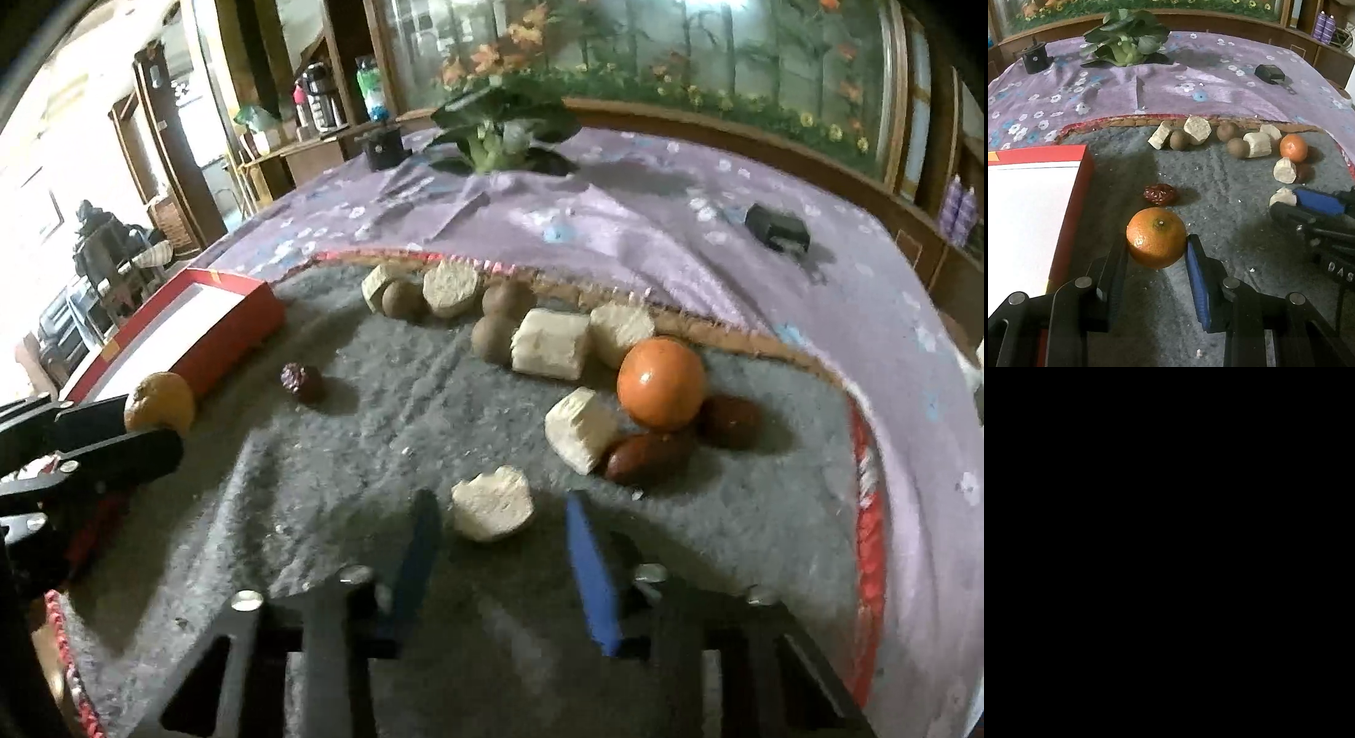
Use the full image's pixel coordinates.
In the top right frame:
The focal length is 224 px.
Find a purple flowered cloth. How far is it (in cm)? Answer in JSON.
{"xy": [1122, 89], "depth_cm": 32.8}
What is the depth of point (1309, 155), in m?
0.23
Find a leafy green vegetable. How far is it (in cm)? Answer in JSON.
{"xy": [1126, 38], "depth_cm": 33.7}
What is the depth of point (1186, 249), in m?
0.11
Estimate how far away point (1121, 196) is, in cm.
20.1
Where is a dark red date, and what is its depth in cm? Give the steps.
Location: (1160, 194)
Edge pixels: (1143, 195), (1178, 195)
Apparent span = 1178 - 1143 = 35 px
Actual span: about 3.0 cm
Distance = focal length * actual span / apparent span = 224 * 3.0 / 35 = 19.2 cm
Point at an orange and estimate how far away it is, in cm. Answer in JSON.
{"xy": [1156, 238], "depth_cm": 10.8}
